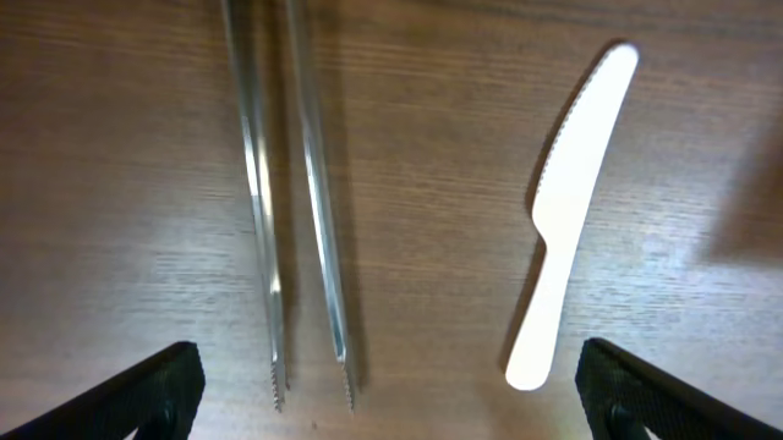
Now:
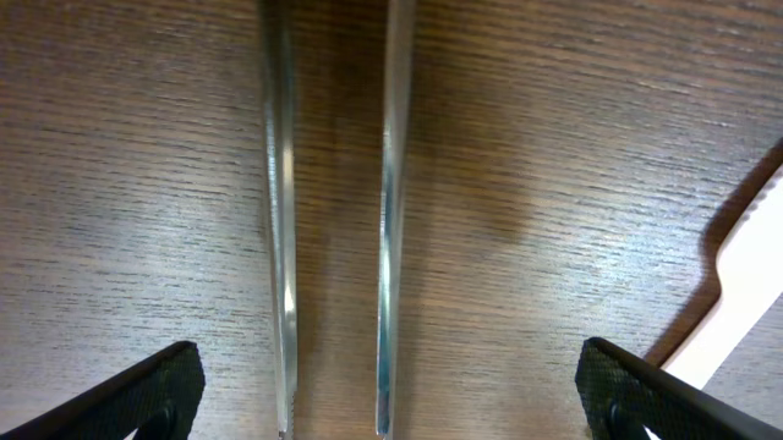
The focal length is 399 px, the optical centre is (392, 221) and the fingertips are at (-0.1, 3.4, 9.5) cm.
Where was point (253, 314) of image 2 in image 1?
[251, 278]
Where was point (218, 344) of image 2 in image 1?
[229, 302]
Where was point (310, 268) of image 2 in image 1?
[284, 242]
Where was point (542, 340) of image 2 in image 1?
[445, 288]
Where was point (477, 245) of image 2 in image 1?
[384, 219]
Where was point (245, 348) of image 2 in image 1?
[247, 305]
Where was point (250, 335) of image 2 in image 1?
[249, 294]
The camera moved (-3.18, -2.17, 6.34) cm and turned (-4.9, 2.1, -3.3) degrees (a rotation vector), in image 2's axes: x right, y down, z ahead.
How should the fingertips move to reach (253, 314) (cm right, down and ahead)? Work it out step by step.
In image 1: (251, 278)
Lens distortion: small
With the camera's turn undone = (251, 278) rotated by (4.9, -2.1, 3.3) degrees = (233, 235)
Shift in y = 235 - 314 = -79 px
Pixels from centre = 235 - 221 = 14 px
Depth = (focal length * move down - pixels from centre * move ahead) / shift = (399 * (-2.17) - 14 * 6.34) / (-79) = (-865.83 - 88.76) / (-79) = -954.59 / (-79) = 12.1 cm
Right of the camera = (x - centre x) * depth / focal length = (253 - 392) * 12.1 / 399 = -4.2 cm
Down from the camera = (y - centre y) * depth / focal length = (314 - 221) * 12.1 / 399 = 2.8 cm
Offset = (right, down, depth) - fingertips = (-4.2, 2.8, 12.1) - (-0.1, 3.4, 9.5) = (-4.1, -0.6, 2.6) cm
Is that point where the fingertips would close? no
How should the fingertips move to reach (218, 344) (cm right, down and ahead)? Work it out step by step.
In image 1: (229, 302)
Lens distortion: small
With the camera's turn undone = (229, 302) rotated by (4.9, -2.1, 3.3) degrees = (210, 258)
Shift in y = 258 - 344 = -86 px
Pixels from centre = 258 - 221 = 37 px
Depth = (focal length * move down - pixels from centre * move ahead) / shift = (399 * (-2.17) - 37 * 6.34) / (-86) = (-865.83 - 234.58) / (-86) = -1100.41 / (-86) = 12.8 cm
Right of the camera = (x - centre x) * depth / focal length = (218 - 392) * 12.8 / 399 = -5.6 cm
Down from the camera = (y - centre y) * depth / focal length = (344 - 221) * 12.8 / 399 = 3.9 cm
Offset = (right, down, depth) - fingertips = (-5.6, 3.9, 12.8) - (-0.1, 3.4, 9.5) = (-5.5, 0.5, 3.3) cm
Is that point where the fingertips would close? no
